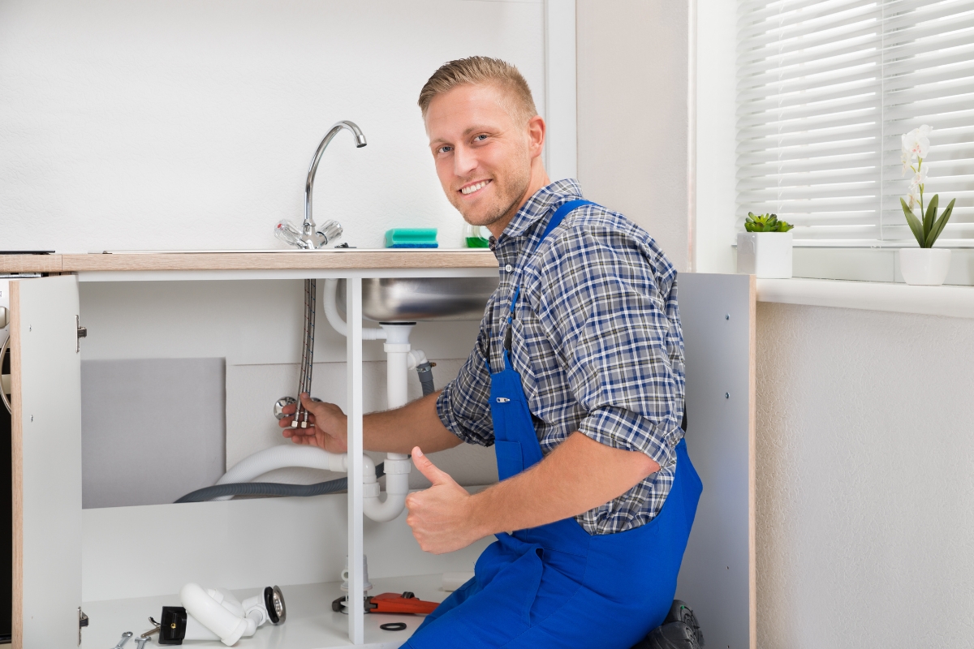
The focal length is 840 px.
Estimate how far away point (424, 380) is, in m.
2.037
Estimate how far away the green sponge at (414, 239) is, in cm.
212.9
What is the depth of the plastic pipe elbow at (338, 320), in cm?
200.0
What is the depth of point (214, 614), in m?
1.764
